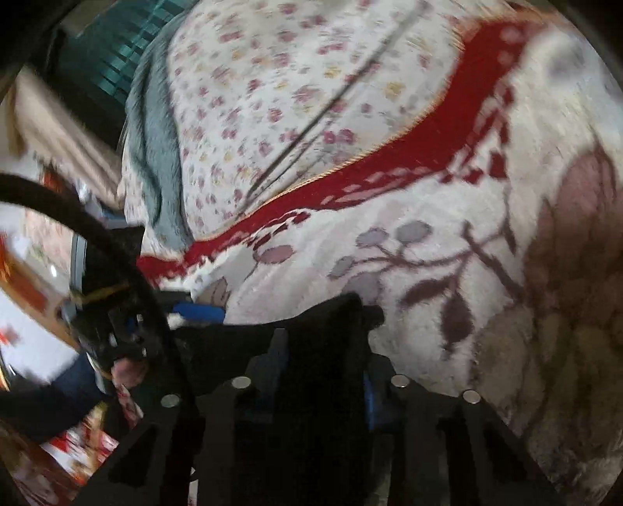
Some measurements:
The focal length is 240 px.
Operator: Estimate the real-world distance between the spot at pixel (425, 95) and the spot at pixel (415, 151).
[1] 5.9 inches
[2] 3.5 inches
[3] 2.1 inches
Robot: 2
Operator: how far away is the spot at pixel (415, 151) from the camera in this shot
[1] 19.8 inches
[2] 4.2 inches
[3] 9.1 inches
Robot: 3
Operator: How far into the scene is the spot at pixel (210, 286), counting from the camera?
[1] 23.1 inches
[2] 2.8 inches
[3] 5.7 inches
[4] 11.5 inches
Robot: 4
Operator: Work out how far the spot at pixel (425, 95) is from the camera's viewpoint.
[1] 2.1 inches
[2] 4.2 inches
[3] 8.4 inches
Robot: 3
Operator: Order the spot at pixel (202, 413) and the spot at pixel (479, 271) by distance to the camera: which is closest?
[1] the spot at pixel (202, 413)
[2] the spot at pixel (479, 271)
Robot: 1
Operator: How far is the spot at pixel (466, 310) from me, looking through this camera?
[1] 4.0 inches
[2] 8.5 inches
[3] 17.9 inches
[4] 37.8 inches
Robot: 1
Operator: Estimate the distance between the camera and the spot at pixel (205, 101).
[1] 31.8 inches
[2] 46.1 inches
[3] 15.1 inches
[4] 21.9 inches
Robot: 3
